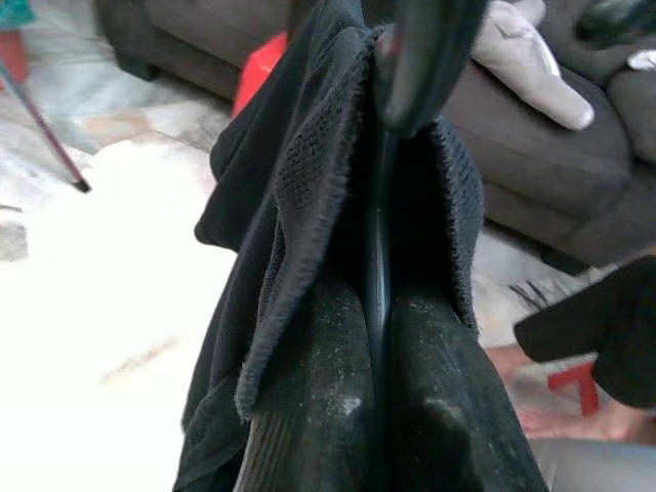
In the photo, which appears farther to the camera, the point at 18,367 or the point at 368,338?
the point at 18,367

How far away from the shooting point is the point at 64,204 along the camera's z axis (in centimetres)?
96.5

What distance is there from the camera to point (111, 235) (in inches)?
37.32

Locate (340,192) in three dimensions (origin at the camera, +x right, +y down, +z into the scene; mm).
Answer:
(2, -8, 65)

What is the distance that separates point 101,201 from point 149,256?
20.2cm

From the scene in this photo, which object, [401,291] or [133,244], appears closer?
[401,291]

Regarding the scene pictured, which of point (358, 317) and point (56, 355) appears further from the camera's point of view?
point (56, 355)

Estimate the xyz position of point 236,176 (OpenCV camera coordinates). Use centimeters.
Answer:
(-5.8, -4.1, 25.3)

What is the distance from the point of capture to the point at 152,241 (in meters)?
0.966

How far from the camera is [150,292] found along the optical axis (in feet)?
2.910

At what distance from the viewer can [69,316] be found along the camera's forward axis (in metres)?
0.810

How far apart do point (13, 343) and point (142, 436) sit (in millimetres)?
295

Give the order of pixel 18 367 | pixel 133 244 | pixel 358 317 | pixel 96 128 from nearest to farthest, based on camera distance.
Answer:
1. pixel 358 317
2. pixel 18 367
3. pixel 133 244
4. pixel 96 128

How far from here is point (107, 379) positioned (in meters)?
0.758

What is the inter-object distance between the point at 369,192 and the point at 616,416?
952 mm

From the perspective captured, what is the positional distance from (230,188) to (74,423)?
677 mm

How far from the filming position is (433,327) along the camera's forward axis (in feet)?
0.206

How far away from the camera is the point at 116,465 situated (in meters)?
0.690

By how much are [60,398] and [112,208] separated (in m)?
0.452

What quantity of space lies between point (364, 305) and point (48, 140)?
1.062 meters

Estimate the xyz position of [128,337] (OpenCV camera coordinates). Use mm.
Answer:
(-400, 184, 815)

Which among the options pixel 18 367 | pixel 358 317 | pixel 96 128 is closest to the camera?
pixel 358 317

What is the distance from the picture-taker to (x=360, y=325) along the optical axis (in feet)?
0.208
